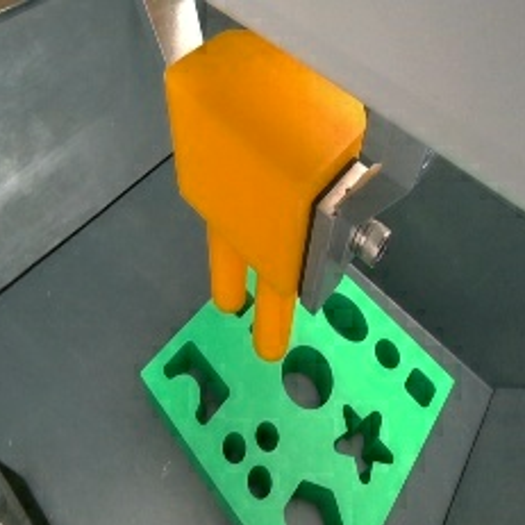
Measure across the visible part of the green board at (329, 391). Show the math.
Real size ~ 23.3 cm
Endpoints: (221, 500), (396, 325)
Size in the image = sqrt((396 - 221)**2 + (500 - 325)**2) = 247 px
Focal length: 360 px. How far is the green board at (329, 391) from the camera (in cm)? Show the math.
Distance = focal length * real size / size in the image = 360 * 23.3 / 247 = 34.0 cm
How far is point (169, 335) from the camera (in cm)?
42.4
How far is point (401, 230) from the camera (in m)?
0.426
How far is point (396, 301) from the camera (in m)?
0.462
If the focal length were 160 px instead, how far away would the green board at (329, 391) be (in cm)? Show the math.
Distance = focal length * real size / size in the image = 160 * 23.3 / 247 = 15.1 cm
